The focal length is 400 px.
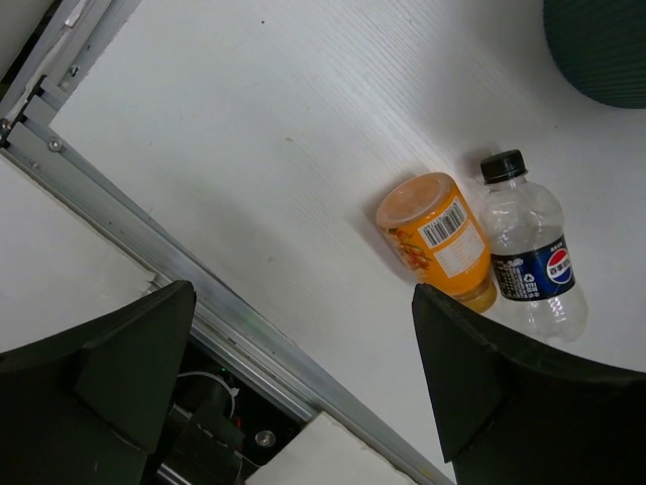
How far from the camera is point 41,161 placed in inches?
13.76

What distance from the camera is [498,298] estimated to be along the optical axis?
1.163ft

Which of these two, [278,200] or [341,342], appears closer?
[278,200]

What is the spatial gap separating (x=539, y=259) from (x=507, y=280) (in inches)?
1.15

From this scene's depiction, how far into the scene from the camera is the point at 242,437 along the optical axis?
39.6cm

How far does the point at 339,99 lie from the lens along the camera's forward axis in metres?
0.317

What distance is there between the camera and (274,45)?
0.308 m

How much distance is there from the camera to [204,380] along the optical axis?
1.181 feet

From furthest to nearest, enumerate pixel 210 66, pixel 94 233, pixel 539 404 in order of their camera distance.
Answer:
pixel 94 233
pixel 210 66
pixel 539 404

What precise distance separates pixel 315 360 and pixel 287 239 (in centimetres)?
12.1

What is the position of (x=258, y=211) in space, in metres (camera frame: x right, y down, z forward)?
(-0.049, -0.030, 0.344)

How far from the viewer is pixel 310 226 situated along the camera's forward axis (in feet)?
1.134

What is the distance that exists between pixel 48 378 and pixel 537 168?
1.172 feet

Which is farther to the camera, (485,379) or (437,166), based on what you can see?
(437,166)

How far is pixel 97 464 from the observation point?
0.087 meters

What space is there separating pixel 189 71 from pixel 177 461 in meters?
0.287

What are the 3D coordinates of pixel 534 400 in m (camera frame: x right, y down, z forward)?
(0.037, 0.026, 0.066)

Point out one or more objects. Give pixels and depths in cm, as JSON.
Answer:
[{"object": "dark-label bottle", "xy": [530, 248], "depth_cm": 28.9}, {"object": "orange bottle", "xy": [442, 238], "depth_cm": 27.3}]
